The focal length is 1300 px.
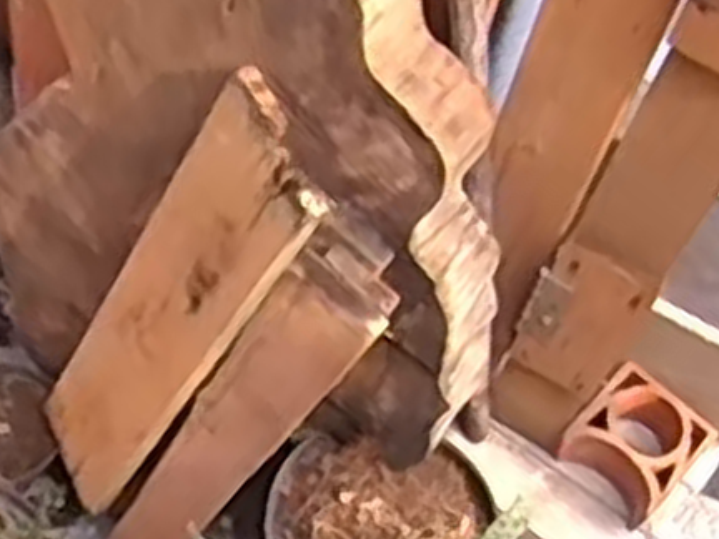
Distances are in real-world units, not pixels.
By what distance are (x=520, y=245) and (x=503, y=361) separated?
0.684 ft

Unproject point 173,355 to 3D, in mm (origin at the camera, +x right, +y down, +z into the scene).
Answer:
(-170, 79, 1200)

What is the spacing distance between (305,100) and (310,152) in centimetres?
4.7

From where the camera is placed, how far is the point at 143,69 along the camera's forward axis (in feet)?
3.62

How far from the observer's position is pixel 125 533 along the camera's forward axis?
139.9 cm

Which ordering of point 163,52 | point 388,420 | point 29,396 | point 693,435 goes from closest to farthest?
point 163,52 → point 388,420 → point 693,435 → point 29,396

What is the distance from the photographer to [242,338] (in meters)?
1.12

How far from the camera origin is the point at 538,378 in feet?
4.28

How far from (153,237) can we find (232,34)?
0.728 ft

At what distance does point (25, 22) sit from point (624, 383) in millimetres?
723

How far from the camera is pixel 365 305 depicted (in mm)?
1036

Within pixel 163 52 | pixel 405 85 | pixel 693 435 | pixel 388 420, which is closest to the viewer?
pixel 405 85

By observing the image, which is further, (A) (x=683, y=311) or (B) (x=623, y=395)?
(B) (x=623, y=395)

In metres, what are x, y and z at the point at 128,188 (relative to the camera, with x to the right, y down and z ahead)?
(-0.214, -0.075, 1.224)

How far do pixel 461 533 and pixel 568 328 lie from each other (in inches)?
9.79

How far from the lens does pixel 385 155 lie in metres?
1.00

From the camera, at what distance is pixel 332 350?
105.7 cm

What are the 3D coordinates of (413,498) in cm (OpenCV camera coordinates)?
(5.5, 23.2, 131.1)

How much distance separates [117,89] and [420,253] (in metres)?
0.30

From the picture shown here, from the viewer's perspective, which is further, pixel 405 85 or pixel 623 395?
pixel 623 395

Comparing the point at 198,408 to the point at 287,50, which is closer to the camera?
the point at 287,50

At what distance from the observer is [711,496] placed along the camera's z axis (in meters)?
1.63

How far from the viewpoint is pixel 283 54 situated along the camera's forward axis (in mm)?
1008
